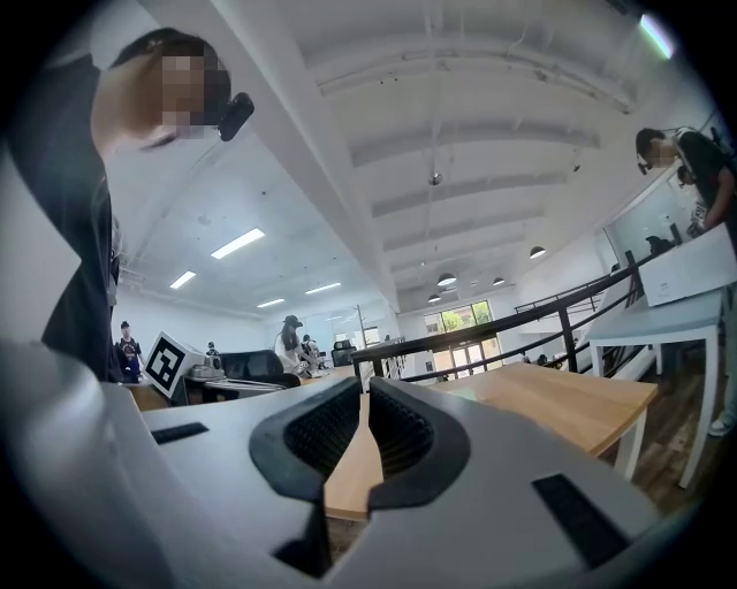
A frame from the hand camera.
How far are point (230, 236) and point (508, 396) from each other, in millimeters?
4883mm.
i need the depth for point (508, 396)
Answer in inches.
19.2in.
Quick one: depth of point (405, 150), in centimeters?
216.1cm.
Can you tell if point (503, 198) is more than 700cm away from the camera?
Nope.
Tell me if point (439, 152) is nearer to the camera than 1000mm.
Nope.
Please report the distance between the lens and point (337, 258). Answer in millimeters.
5401mm.
